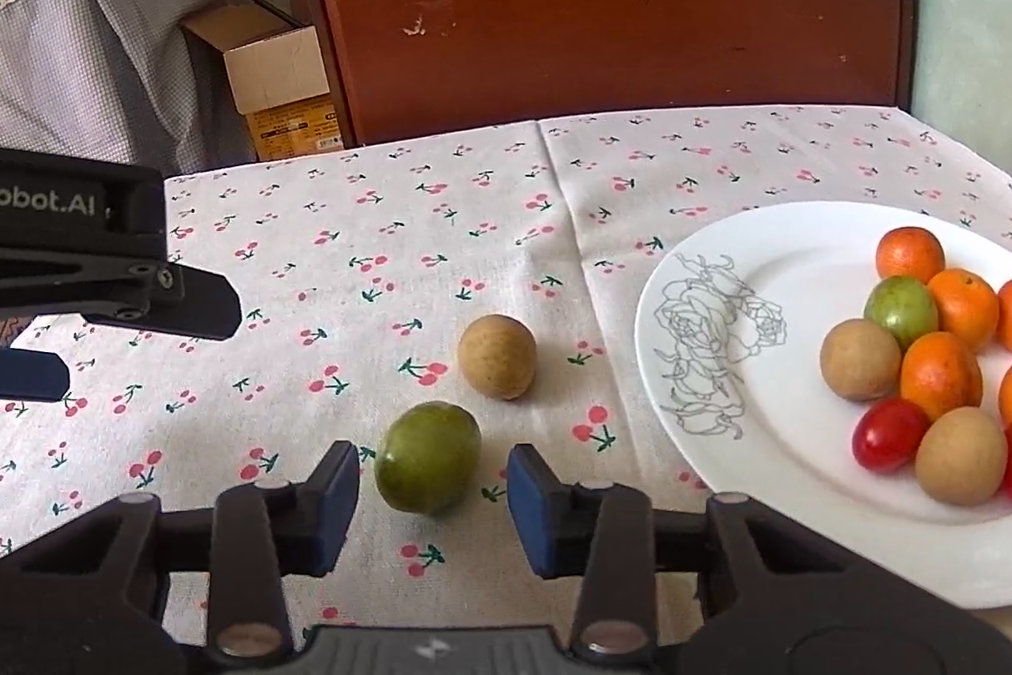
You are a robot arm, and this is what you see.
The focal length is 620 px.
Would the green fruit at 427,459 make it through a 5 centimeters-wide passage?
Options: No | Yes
Yes
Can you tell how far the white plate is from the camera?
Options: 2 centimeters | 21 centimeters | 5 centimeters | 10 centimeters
21 centimeters
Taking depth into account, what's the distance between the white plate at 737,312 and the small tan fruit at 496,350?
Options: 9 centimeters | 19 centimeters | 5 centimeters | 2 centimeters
9 centimeters
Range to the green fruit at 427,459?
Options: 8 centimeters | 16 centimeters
16 centimeters
